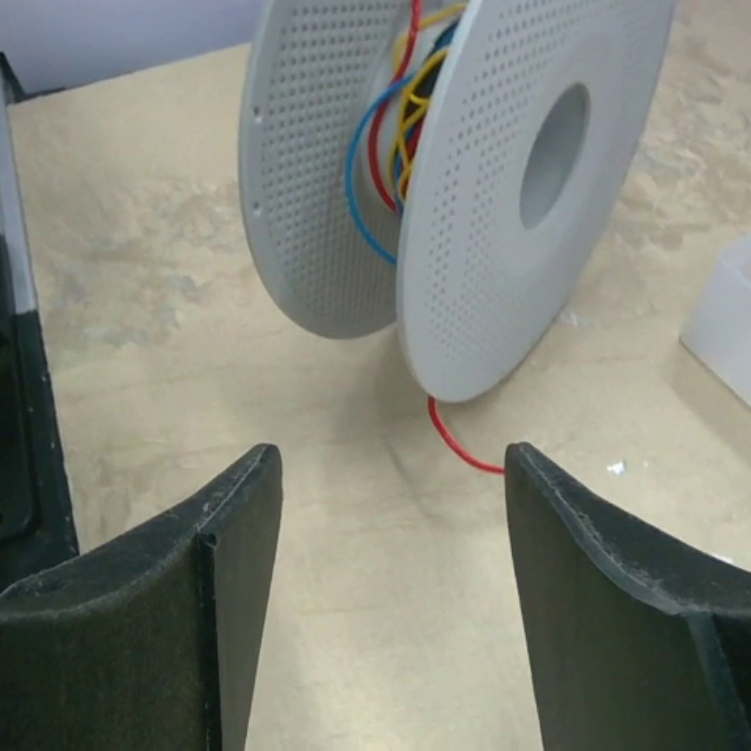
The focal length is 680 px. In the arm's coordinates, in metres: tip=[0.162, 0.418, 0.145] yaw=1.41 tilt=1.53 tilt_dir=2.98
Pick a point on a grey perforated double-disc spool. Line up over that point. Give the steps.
Grey perforated double-disc spool: pixel (549, 69)
Going straight down, the gripper lands at: (413, 638)
Offset right in the image ≈ 0.046 m
Offset up in the image ≈ 0.114 m
Image right, in the arm's axes = (cos(yaw), sin(yaw)) = (cos(1.41), sin(1.41)) = (0.160, 0.987)
Image up, in the arm's axes = (-sin(yaw), cos(yaw)) = (-0.987, 0.160)
Move = offset right × image right + offset up × image up = 0.046 × (0.160, 0.987) + 0.114 × (-0.987, 0.160) = (-0.105, 0.064) m
Target = tip + move = (0.162, 0.418) + (-0.105, 0.064) = (0.057, 0.482) m
Length of the move = √((-0.105)² + 0.064²) = 0.123 m
Lined up to begin with (within 0.02 m)? 0.123 ≥ 0.02, so no
